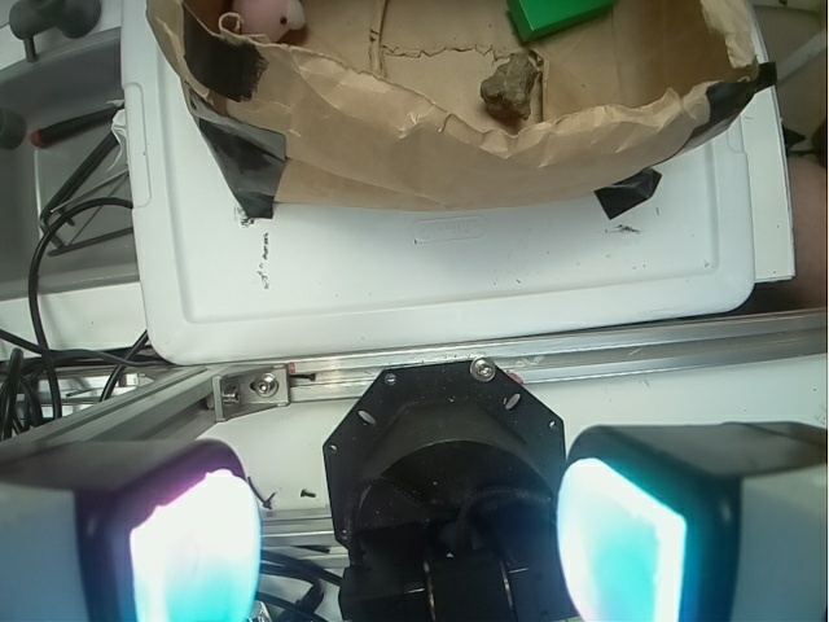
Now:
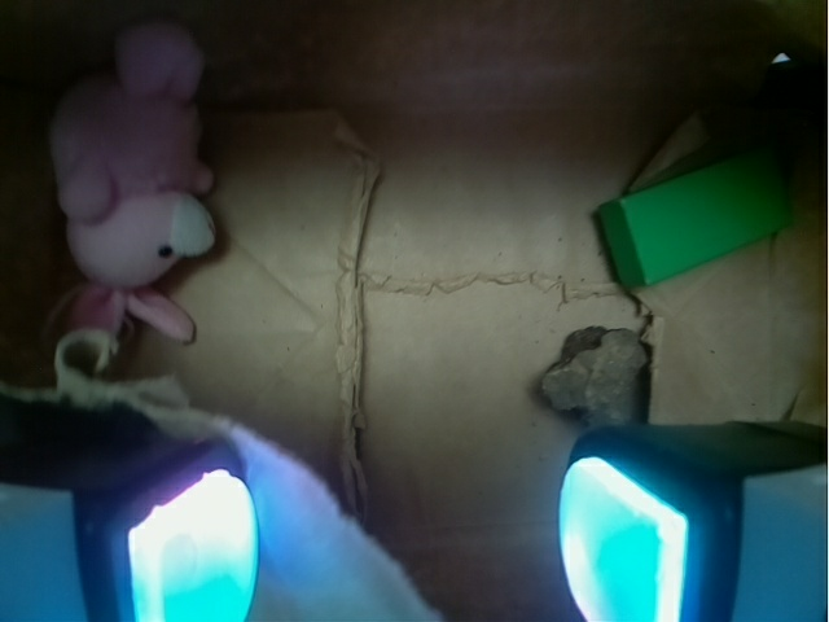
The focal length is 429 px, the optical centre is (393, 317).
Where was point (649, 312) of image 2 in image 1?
[541, 59]
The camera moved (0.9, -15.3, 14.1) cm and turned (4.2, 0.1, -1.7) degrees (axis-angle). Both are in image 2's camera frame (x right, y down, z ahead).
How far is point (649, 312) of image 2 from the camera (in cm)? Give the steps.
Match in image 1: (541, 59)
Lens distortion: too large to triangulate
Estimated depth ≈ 16.7 cm
